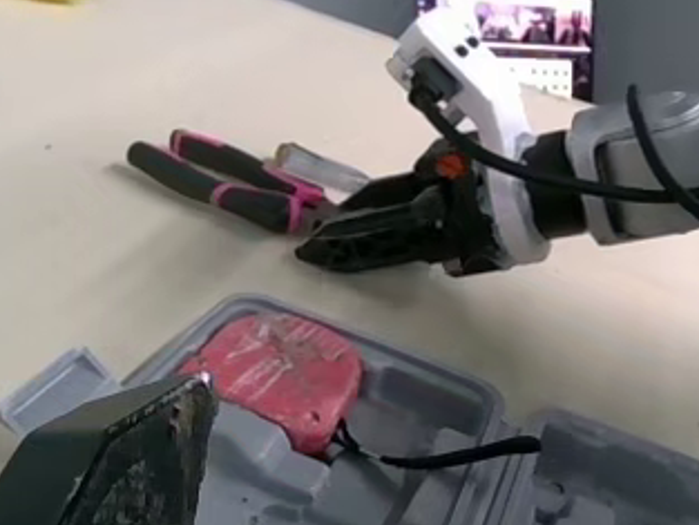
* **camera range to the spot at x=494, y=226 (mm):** 379
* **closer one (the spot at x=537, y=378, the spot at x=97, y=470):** spot at x=97, y=470
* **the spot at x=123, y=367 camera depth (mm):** 327
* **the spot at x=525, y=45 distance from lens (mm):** 1025
